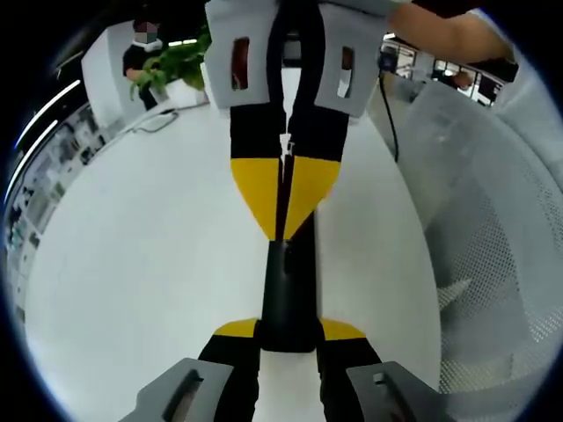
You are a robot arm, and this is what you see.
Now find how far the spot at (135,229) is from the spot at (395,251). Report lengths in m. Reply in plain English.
The distance is about 0.299 m.
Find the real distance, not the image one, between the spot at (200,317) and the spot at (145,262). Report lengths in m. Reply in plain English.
Just about 0.094 m.
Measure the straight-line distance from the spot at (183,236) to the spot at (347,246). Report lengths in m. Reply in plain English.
The distance is about 0.163 m.
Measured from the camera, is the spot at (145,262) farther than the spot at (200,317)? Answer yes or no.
yes
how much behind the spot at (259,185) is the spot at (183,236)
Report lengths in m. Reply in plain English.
Roughly 0.095 m farther from the camera.
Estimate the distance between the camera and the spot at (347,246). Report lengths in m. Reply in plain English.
That's 0.160 m.
